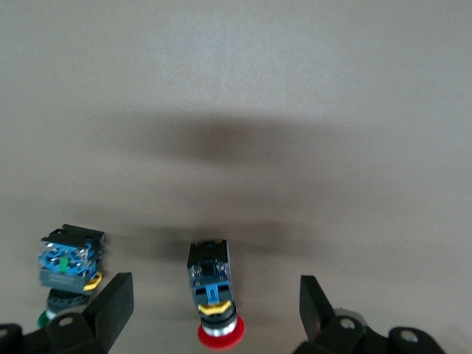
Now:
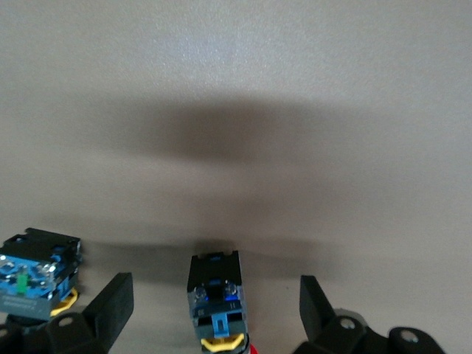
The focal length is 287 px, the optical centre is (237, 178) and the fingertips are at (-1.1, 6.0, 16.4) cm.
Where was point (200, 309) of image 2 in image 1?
[197, 281]
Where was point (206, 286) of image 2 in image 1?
[201, 264]
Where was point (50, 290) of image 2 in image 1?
[84, 270]
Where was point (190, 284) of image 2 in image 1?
[190, 263]
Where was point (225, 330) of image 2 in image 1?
[216, 298]
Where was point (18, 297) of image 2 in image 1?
[60, 275]
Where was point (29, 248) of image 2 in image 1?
[68, 238]
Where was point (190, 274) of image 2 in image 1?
[189, 256]
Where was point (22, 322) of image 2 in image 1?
[62, 295]
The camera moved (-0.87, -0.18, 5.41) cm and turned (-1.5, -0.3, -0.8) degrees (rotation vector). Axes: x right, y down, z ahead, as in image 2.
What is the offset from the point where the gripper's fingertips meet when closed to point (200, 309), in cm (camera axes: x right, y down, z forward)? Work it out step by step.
In image 1: (197, 281)
Lens distortion: small
Corrected for the turn = (197, 281) rotated by (1.5, 0.3, 0.8) degrees = (198, 272)
Disparity in y = 272 - 309 = -37 px
Pixels from centre = 272 - 178 = 94 px
Depth = (focal length · move down - pixels from centre · move ahead) / disparity = (287 · (-0.18) - 94 · 5.41) / (-37) = (-51.66 - 508.54) / (-37) = -560.2 / (-37) = 15.1 cm
Right of the camera = (x - centre x) · depth / focal length = (200 - 237) · 15.1 / 287 = -1.9 cm
Down from the camera = (y - centre y) · depth / focal length = (309 - 178) · 15.1 / 287 = 6.9 cm
From the fingertips = (right, down, depth) - fingertips = (-1.9, 6.9, 15.1) - (-1.1, 6.0, 16.4) = (-0.8, 0.9, -1.3) cm
Would closing now pinch that exact spot? yes
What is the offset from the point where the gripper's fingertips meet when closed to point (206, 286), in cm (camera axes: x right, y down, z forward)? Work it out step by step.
In image 1: (201, 264)
Lens distortion: small
Corrected for the turn = (201, 264) rotated by (1.5, 0.3, 0.8) degrees = (202, 255)
Disparity in y = 255 - 286 = -31 px
Pixels from centre = 255 - 178 = 77 px
Depth = (focal length · move down - pixels from centre · move ahead) / disparity = (287 · (-0.18) - 77 · 5.41) / (-31) = (-51.66 - 416.57) / (-31) = -468.23 / (-31) = 15.1 cm
Right of the camera = (x - centre x) · depth / focal length = (206 - 237) · 15.1 / 287 = -1.6 cm
Down from the camera = (y - centre y) · depth / focal length = (286 - 178) · 15.1 / 287 = 5.7 cm
From the fingertips = (right, down, depth) - fingertips = (-1.6, 5.7, 15.1) - (-1.1, 6.0, 16.4) = (-0.5, -0.3, -1.3) cm
Would closing now pinch that exact spot? yes
